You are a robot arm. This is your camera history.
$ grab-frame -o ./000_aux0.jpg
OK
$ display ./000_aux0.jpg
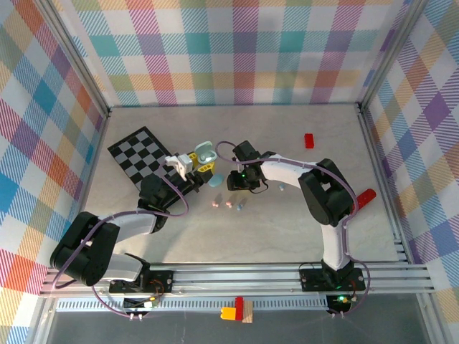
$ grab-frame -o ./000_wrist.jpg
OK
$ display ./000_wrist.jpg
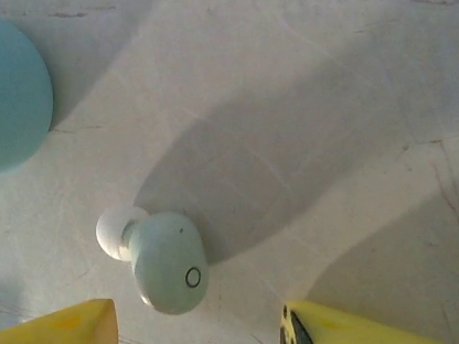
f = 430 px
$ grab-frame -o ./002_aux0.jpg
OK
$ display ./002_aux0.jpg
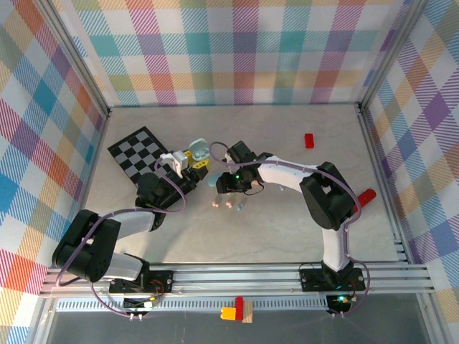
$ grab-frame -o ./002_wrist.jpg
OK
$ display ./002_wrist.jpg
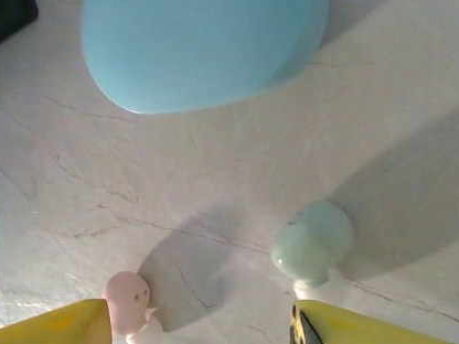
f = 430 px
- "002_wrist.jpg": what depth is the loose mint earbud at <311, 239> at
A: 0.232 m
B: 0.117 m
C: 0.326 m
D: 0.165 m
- B: 0.117 m
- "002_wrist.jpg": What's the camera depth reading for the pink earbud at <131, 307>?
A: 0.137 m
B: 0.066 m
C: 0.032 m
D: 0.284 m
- A: 0.137 m
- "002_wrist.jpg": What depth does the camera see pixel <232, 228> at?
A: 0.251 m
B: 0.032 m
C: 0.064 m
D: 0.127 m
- D: 0.127 m
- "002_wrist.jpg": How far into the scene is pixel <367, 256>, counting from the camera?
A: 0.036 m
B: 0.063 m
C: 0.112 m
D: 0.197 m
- C: 0.112 m
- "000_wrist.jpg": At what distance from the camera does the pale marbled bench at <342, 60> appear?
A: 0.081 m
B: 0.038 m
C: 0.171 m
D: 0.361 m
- A: 0.081 m
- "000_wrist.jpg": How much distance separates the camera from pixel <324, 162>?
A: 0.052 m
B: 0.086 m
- B: 0.086 m
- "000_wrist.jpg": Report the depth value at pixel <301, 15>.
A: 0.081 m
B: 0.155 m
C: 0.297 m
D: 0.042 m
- A: 0.081 m
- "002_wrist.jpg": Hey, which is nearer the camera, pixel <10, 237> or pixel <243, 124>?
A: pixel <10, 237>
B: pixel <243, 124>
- B: pixel <243, 124>
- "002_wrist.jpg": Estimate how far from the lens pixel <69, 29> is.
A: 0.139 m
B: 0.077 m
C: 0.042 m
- A: 0.139 m
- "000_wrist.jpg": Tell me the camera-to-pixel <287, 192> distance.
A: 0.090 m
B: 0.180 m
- A: 0.090 m
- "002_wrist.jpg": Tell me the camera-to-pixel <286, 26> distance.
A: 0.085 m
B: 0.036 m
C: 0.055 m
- A: 0.085 m
